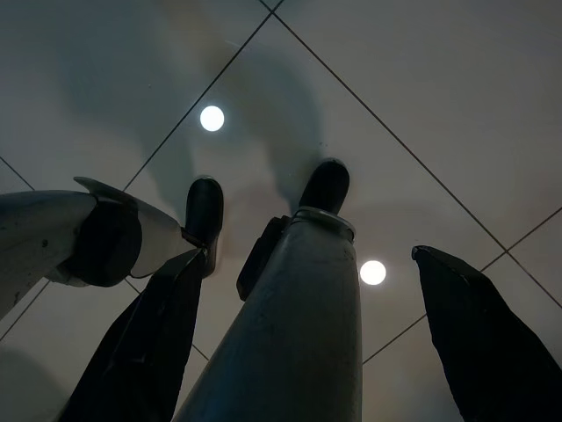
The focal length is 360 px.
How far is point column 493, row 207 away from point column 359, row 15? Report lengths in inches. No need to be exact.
16 inches
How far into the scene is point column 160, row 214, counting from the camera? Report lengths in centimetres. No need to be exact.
41 centimetres
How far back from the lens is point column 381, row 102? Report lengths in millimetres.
601 millimetres
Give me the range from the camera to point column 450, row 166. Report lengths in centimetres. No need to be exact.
61 centimetres
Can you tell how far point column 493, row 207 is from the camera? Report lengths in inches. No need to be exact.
24 inches
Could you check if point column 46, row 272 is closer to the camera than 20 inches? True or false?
true
